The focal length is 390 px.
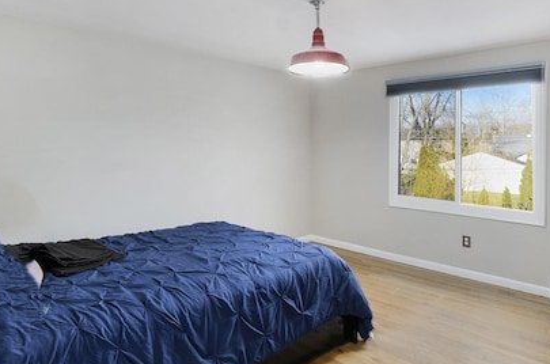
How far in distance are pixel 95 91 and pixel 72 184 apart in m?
0.78

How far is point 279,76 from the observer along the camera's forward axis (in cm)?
470

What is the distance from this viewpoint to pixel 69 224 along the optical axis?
11.0 ft

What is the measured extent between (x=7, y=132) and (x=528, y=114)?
4.22 metres

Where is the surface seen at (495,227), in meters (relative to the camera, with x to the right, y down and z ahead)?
(2.08, 0.43, 3.50)

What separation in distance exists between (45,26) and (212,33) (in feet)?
4.04

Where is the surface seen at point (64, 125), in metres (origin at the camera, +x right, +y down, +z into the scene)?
(-1.63, -0.45, 3.27)

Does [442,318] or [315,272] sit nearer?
[315,272]

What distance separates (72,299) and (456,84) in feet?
11.4

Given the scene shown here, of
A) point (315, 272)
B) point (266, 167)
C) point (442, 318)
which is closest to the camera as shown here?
point (315, 272)

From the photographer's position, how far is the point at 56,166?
3253mm

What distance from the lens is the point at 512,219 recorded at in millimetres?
3384

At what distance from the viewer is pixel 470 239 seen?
12.0ft

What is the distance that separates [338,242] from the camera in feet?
16.2

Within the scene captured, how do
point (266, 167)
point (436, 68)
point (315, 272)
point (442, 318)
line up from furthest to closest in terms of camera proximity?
1. point (266, 167)
2. point (436, 68)
3. point (442, 318)
4. point (315, 272)

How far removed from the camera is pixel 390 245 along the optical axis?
4366 millimetres

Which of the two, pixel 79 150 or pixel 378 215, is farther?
pixel 378 215

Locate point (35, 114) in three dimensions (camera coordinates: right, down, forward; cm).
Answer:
(-177, -52, 314)

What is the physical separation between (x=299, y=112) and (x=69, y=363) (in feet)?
12.5

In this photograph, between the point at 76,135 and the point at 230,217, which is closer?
the point at 76,135

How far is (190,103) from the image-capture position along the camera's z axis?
3981 mm

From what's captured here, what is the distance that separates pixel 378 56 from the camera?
3843 millimetres

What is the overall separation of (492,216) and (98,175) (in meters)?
3.54
